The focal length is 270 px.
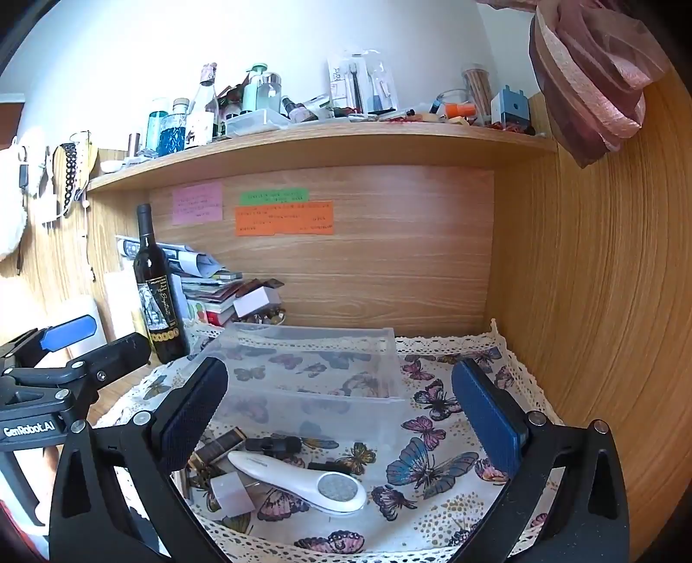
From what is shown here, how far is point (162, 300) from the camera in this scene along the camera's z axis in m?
0.38

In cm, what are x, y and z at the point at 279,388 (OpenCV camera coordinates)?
(-8.7, 14.7, 36.1)

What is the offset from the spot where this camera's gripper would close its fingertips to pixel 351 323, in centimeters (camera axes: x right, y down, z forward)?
(2.5, 3.8, 41.5)

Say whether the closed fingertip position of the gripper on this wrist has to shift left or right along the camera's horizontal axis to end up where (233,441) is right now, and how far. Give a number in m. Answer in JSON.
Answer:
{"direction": "left", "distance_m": 0.119}

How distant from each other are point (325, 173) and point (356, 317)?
29.0 cm

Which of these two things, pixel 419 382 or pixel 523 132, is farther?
pixel 419 382

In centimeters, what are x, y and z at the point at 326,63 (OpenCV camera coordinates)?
(-2.7, -46.6, 41.2)

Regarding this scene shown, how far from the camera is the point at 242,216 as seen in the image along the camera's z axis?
51.0cm

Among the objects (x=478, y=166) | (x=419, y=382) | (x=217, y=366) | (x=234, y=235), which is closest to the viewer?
(x=217, y=366)

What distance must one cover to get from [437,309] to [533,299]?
0.726 feet

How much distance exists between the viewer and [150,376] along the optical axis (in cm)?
36.3

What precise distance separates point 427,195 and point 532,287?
0.25 meters

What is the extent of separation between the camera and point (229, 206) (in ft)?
1.66

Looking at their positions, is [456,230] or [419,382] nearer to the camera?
[419,382]

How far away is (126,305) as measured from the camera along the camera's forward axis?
16.20 inches

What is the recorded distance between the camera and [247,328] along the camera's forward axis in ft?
1.36

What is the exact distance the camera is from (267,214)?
50.3 cm

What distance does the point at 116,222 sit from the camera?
0.42 metres

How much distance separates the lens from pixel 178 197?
1.672 ft

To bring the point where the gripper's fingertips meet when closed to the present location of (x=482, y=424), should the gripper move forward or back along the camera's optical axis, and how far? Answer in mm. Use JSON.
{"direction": "back", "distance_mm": 57}

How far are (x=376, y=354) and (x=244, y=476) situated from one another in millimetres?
298

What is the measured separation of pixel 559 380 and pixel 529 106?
37.2 cm

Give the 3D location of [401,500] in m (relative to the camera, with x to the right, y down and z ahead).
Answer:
(0.058, 0.198, 0.184)

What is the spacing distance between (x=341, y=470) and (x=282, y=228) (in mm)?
429

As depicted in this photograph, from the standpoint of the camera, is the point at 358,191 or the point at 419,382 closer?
the point at 419,382

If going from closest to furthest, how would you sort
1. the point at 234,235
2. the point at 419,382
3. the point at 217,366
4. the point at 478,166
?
the point at 217,366 → the point at 419,382 → the point at 478,166 → the point at 234,235

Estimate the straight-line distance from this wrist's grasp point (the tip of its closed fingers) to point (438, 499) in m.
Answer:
0.17
